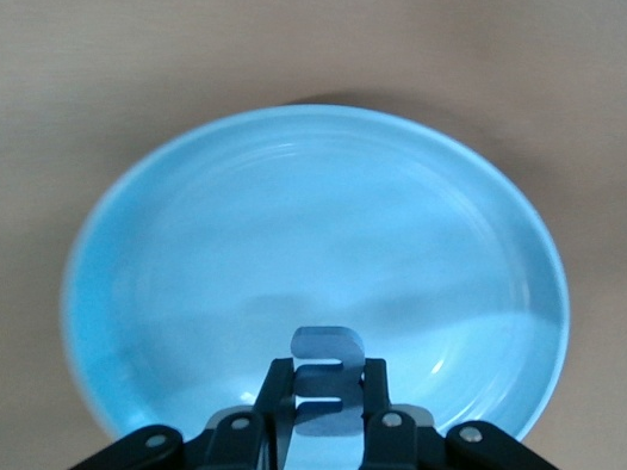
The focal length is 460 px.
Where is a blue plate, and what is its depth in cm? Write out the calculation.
Location: (278, 220)
Opposite edges: (67, 270), (563, 272)
Size in pixels = sqrt((563 - 67)^2 + (272 - 270)^2) = 496 px
Physical size: about 18.4 cm
Depth = focal length * physical size / size in pixels = 460 * 18.4 / 496 = 17.1 cm
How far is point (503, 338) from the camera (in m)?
0.204
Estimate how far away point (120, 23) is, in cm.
16.0
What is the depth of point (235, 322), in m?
0.202
